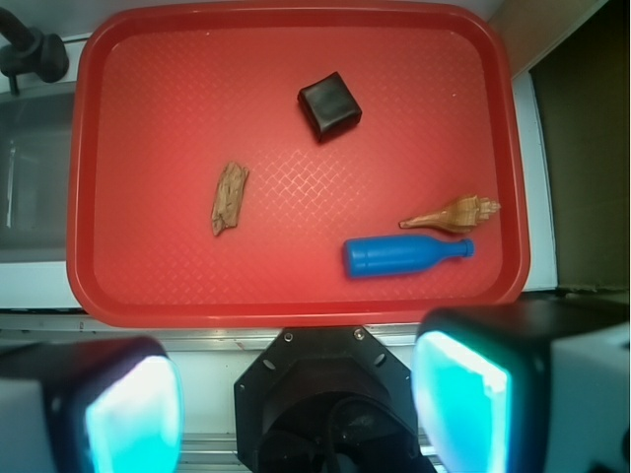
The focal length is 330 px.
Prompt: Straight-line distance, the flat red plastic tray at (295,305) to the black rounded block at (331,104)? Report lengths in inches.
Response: 6.9

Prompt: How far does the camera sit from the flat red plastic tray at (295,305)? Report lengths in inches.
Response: 11.0

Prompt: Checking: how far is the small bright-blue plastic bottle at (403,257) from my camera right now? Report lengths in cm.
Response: 26.6

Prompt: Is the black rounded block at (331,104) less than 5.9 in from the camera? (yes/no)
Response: no

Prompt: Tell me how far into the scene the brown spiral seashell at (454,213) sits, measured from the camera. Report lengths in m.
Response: 0.276

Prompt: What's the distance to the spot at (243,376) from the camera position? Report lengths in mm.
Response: 264

